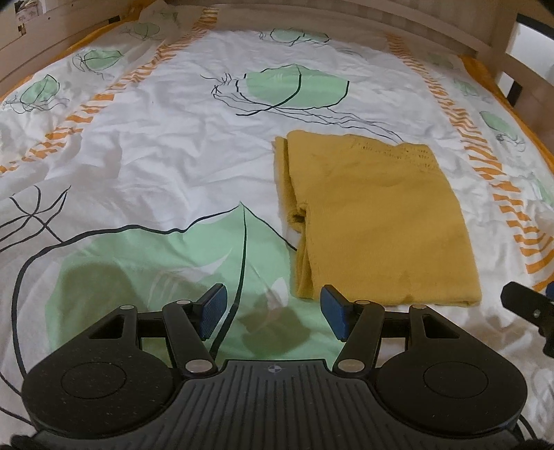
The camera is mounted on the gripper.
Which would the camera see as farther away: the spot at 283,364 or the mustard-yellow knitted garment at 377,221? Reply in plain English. Between the spot at 283,364 and the mustard-yellow knitted garment at 377,221, the greater distance from the camera belongs to the mustard-yellow knitted garment at 377,221.
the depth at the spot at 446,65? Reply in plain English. The photo places the spot at 446,65 at a depth of 774 mm.
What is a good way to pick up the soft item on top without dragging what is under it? Pinch only its top layers near an edge and lift it straight up slowly.
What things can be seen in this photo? A folded yellowish cloth item, a patterned sheet, a wooden bed frame and black gripper parts
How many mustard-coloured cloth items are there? Just one
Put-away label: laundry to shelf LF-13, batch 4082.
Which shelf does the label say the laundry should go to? The laundry should go to shelf LF-13.
